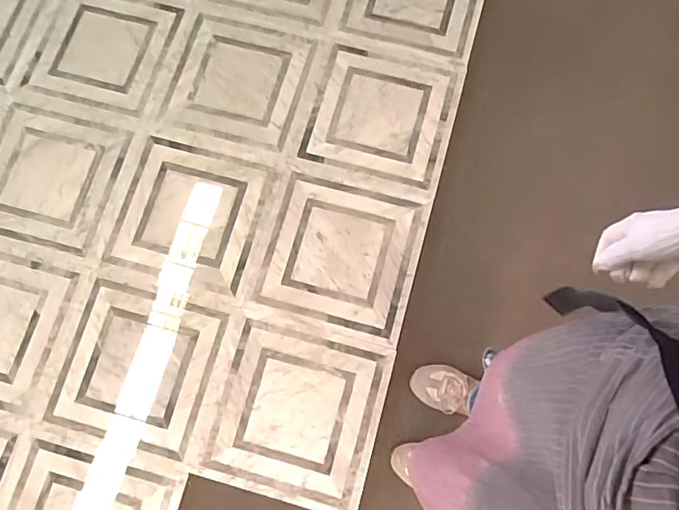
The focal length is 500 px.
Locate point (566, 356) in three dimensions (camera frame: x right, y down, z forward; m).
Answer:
(0.228, 0.102, 0.506)

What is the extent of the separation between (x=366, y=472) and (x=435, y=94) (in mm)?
950

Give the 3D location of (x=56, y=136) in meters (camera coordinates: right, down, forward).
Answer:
(-0.772, -0.322, 1.372)

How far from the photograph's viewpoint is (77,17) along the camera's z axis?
1453 millimetres

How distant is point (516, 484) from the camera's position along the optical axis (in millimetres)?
545

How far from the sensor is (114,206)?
1319 mm

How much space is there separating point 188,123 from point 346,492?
3.324 feet

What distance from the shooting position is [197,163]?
1.329 meters

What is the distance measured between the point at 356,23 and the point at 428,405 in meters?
1.006

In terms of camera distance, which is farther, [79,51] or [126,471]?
[79,51]

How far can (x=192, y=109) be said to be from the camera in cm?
136.7

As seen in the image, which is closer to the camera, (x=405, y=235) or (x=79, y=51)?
(x=405, y=235)

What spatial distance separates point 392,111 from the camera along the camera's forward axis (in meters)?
1.321

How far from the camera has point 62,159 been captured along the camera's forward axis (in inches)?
53.29

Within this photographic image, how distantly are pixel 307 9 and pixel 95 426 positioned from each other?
3.967ft

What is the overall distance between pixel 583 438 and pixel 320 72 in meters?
1.152

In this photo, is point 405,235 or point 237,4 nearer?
point 405,235

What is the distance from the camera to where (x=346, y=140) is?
4.334 feet

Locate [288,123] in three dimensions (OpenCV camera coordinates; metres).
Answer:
(-0.137, -0.349, 1.338)

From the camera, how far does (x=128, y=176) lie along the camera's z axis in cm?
133.1

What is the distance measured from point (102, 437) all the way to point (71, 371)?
6.96 inches
